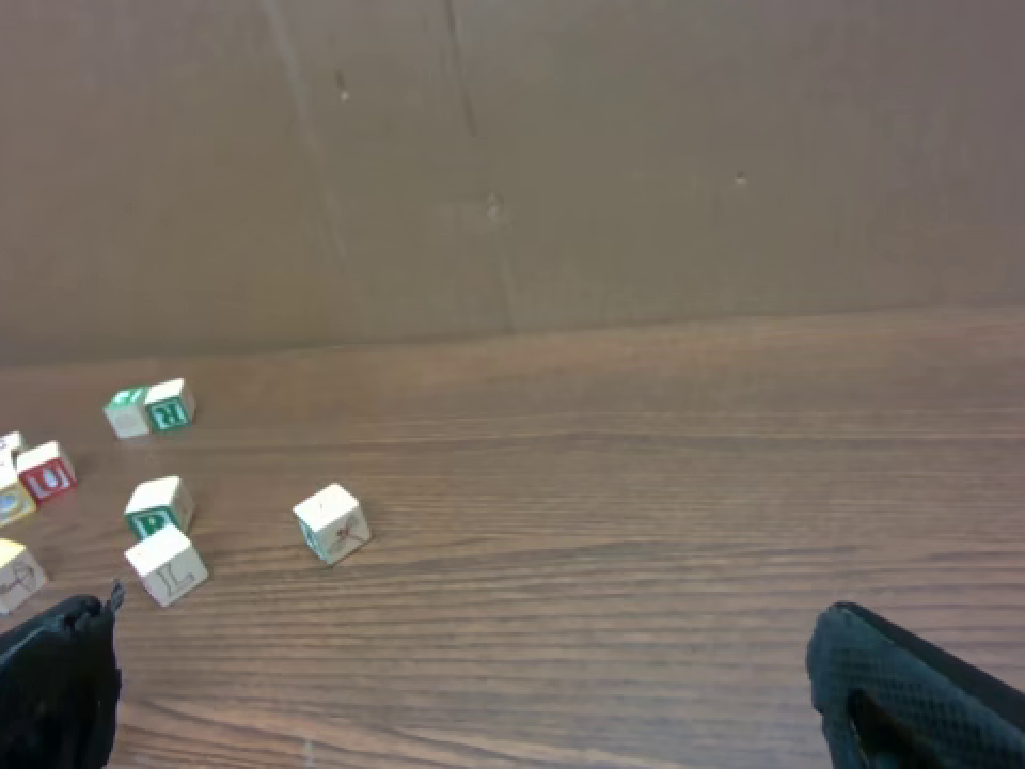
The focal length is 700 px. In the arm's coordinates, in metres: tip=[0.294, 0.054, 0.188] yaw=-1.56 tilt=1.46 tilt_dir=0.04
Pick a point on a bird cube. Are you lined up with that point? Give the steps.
Bird cube: at (1, 575)
Going straight down, the gripper lands: below the picture
Offset right in the picture ≈ -0.333 m
Offset up in the picture ≈ 0.228 m
Picture right, in the arm's axes = (cos(yaw), sin(yaw)) = (cos(-1.56), sin(-1.56)) = (0.011, -1.000)
Picture up, in the arm's axes = (-sin(yaw), cos(yaw)) = (1.000, 0.011)
Move = offset right × picture right + offset up × picture up = -0.333 × (0.011, -1.000) + 0.228 × (1.000, 0.011) = (0.224, 0.336) m
New position = tip + move = (0.294, 0.054) + (0.224, 0.336) = (0.518, 0.390) m
Distance to move = √(0.224² + 0.336²) = 0.404 m
Lined up (within 0.02 m)? 0.404 ≥ 0.02, so no
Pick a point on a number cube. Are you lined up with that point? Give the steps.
Number cube: at (161, 500)
Going straight down, the gripper lands: below the picture
Offset right in the picture ≈ -0.245 m
Offset up in the picture ≈ 0.274 m
Picture right, in the arm's axes = (cos(yaw), sin(yaw)) = (cos(-1.56), sin(-1.56)) = (0.011, -1.000)
Picture up, in the arm's axes = (-sin(yaw), cos(yaw)) = (1.000, 0.011)
Move = offset right × picture right + offset up × picture up = -0.245 × (0.011, -1.000) + 0.274 × (1.000, 0.011) = (0.271, 0.248) m
New position = tip + move = (0.294, 0.054) + (0.271, 0.248) = (0.565, 0.302) m
Distance to move = √(0.271² + 0.248²) = 0.367 m
Lined up (within 0.02 m)? 0.367 ≥ 0.02, so no
